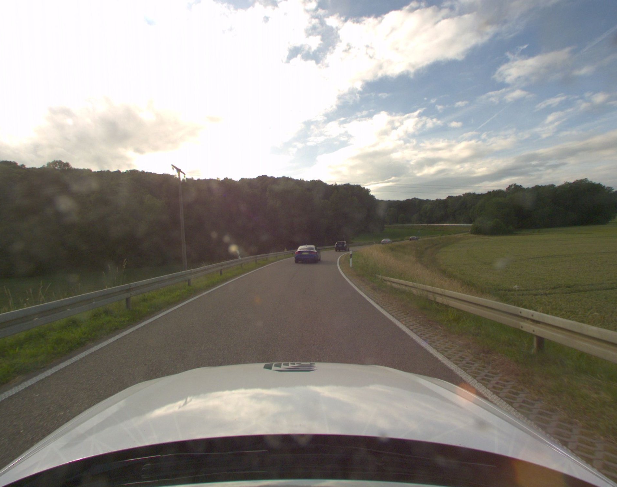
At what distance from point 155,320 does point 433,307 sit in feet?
19.6

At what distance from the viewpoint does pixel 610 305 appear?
77.4ft

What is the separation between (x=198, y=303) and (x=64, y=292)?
58.6 metres

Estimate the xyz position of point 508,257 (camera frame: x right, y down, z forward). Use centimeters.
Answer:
(3335, 225, 5607)

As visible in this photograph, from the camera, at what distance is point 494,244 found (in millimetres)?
82532

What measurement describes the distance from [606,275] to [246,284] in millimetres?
39155

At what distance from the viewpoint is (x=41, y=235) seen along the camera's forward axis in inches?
2935

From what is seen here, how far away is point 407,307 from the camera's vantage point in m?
7.79

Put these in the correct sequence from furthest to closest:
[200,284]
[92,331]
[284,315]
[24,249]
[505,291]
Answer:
[24,249], [505,291], [200,284], [284,315], [92,331]

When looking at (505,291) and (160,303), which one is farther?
(505,291)

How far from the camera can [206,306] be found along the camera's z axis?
769cm

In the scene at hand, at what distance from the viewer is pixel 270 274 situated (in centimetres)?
1576

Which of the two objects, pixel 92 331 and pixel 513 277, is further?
pixel 513 277

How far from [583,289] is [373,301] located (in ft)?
98.2

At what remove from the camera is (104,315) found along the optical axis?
6.08m

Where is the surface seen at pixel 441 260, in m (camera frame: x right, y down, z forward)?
(23.46, 2.92, 58.51)

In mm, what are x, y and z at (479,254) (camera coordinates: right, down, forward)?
(31744, 2028, 62067)

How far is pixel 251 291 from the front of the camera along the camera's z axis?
33.5ft

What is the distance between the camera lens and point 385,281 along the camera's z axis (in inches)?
454

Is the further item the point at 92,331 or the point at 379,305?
the point at 379,305

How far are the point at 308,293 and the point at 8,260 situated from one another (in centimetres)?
9744

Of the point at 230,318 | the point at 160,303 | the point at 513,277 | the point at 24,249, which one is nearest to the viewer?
the point at 230,318

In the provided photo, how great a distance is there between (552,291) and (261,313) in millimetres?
31055
